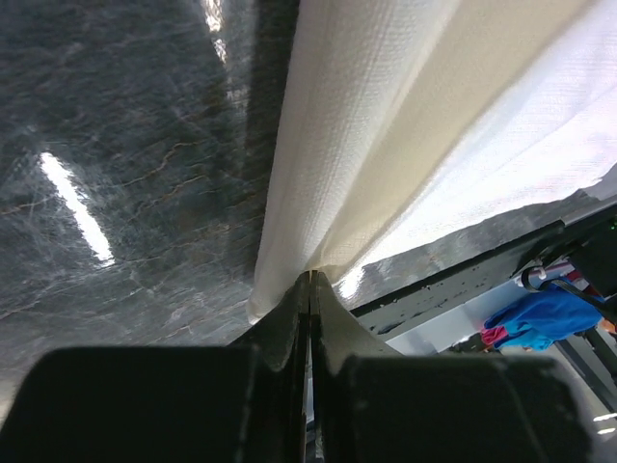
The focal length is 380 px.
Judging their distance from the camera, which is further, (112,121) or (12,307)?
(12,307)

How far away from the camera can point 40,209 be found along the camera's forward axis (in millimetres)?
79

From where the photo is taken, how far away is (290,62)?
7.9 centimetres

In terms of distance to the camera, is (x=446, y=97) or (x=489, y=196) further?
(x=489, y=196)

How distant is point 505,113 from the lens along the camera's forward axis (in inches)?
5.05

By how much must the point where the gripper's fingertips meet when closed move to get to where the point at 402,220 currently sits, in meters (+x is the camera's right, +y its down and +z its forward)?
(0.039, -0.024, 0.010)

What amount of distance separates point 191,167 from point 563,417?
82 millimetres

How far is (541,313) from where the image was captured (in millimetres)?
743

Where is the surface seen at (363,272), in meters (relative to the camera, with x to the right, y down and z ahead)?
(0.026, 0.021, 0.200)

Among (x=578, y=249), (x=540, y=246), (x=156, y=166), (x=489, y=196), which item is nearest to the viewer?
(x=156, y=166)

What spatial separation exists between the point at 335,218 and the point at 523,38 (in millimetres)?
74

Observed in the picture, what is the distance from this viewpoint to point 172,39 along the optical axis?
0.210ft

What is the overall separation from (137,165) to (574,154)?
22.0 centimetres

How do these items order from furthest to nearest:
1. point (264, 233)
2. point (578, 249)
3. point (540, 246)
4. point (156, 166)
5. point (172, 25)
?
point (578, 249), point (540, 246), point (264, 233), point (156, 166), point (172, 25)

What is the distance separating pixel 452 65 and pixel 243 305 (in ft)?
0.398

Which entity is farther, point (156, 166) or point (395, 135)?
point (395, 135)

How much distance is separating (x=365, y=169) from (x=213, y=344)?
0.401 feet

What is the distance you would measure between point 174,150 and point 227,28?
0.029 meters

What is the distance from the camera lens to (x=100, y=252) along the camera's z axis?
9.7 centimetres

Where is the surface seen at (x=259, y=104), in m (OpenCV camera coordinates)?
(-0.012, -0.029, 0.084)

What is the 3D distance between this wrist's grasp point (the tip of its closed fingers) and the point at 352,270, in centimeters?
3.3

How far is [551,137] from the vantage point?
18.4 cm

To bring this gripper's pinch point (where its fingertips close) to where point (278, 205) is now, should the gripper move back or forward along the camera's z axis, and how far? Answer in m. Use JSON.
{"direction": "back", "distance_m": 0.037}

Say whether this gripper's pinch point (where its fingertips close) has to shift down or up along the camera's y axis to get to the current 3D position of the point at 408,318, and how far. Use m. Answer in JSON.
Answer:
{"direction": "down", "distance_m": 0.060}

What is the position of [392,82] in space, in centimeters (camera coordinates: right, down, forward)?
(1.8, -3.4, 8.6)

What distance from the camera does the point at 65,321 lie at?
4.49 inches

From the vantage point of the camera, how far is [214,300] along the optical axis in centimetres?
14.9
